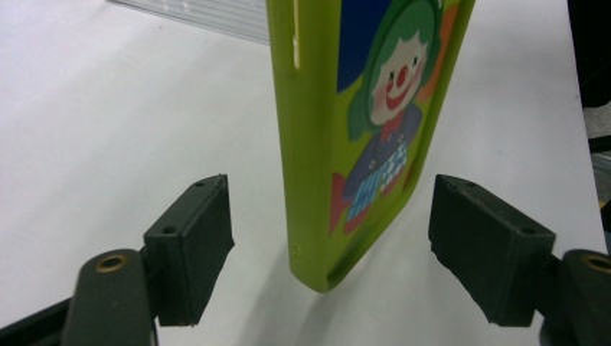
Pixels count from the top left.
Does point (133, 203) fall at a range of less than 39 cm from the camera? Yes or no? yes
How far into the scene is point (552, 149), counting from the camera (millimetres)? roughly 205 mm
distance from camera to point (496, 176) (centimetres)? roughly 18.8 cm
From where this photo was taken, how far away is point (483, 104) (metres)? roughly 0.227 m
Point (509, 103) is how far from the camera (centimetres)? roughly 22.9 cm
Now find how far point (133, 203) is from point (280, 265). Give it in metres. roughly 0.083 m
